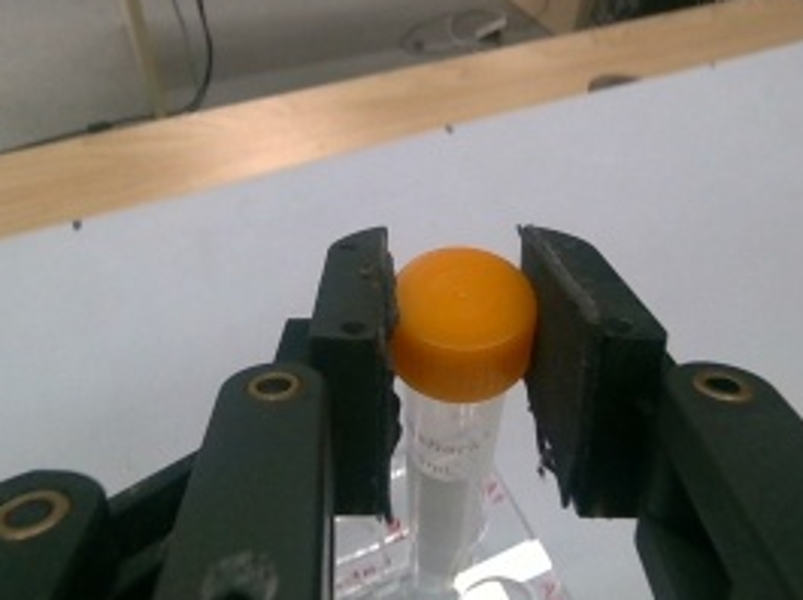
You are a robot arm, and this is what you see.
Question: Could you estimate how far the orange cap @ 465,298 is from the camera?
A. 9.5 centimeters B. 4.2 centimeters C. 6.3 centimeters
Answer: A.

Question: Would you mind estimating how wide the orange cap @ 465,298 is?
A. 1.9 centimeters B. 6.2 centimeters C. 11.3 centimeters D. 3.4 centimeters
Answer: A.

